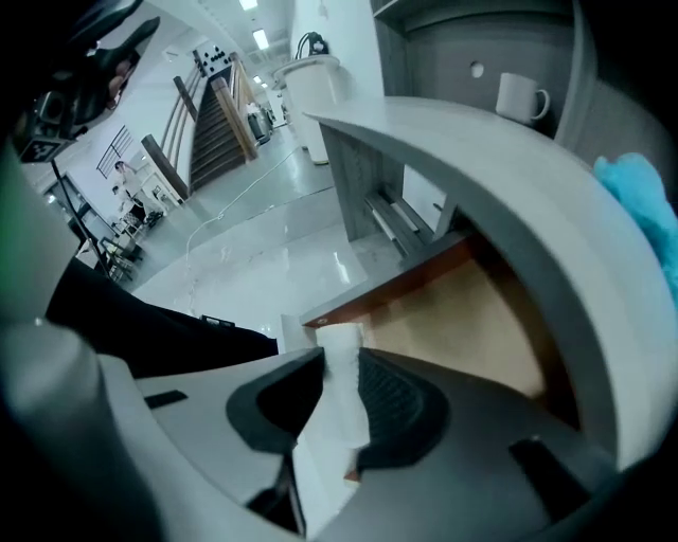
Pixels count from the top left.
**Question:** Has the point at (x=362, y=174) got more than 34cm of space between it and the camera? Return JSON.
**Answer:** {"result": true}

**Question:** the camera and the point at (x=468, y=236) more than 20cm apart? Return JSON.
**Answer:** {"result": false}

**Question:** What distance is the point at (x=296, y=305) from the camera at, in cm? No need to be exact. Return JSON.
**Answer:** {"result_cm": 86}

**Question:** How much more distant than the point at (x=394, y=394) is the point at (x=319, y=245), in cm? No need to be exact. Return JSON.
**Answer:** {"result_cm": 99}

